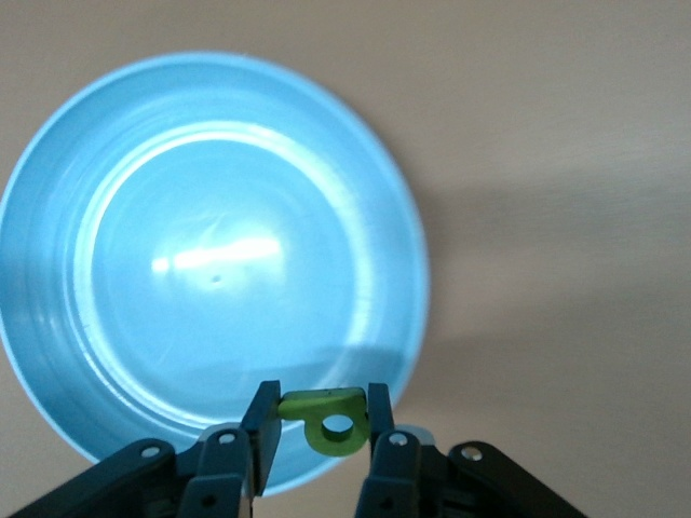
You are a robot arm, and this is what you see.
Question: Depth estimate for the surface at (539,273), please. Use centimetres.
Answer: 20

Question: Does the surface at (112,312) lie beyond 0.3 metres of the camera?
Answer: No

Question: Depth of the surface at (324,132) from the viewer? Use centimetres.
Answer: 18

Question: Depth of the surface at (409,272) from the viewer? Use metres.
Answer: 0.18

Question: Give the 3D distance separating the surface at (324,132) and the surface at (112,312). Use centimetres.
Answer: 14

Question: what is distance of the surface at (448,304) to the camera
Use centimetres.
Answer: 20

